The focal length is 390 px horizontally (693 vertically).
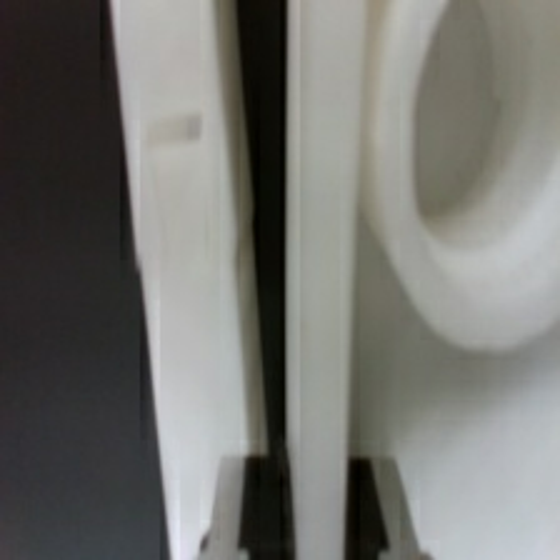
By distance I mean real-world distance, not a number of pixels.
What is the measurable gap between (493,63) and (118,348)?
11.3 centimetres

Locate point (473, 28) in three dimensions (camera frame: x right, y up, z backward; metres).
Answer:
(0.049, 0.036, -0.103)

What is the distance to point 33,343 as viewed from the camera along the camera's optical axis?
0.118 m

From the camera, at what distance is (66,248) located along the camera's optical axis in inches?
4.49

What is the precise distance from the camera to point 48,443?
0.122m

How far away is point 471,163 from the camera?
0.355 feet

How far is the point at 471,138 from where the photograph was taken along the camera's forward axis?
0.351 feet

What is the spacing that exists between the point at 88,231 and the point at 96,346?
0.064 feet

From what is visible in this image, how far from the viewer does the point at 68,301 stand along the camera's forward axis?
0.116 m

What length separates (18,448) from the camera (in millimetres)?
123

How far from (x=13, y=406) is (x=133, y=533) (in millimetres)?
43

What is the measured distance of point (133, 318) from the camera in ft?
0.379

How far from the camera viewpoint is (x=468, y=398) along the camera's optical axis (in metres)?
0.117

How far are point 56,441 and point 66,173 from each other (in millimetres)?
47

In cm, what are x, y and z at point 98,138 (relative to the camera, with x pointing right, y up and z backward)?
(-5.1, 2.1, -10.9)

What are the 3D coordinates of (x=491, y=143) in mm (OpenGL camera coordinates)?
(56, 20, -107)
